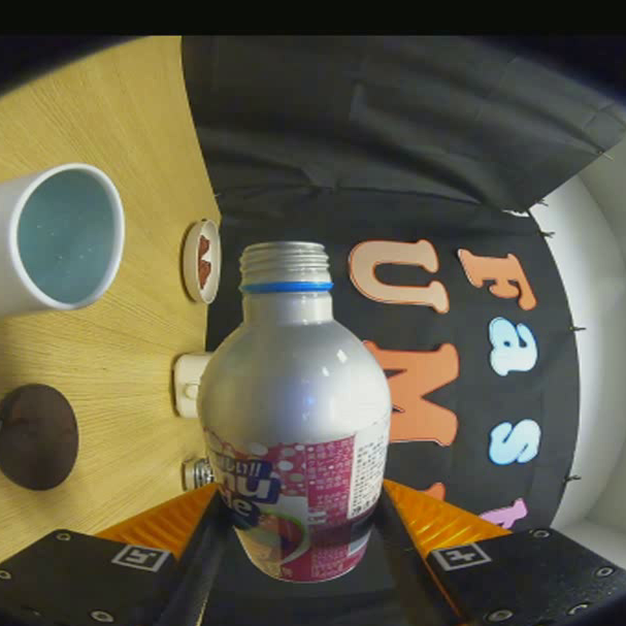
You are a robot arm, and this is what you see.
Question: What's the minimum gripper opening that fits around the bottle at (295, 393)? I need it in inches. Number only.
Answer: 2.4

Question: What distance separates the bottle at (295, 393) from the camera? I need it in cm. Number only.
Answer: 9.1

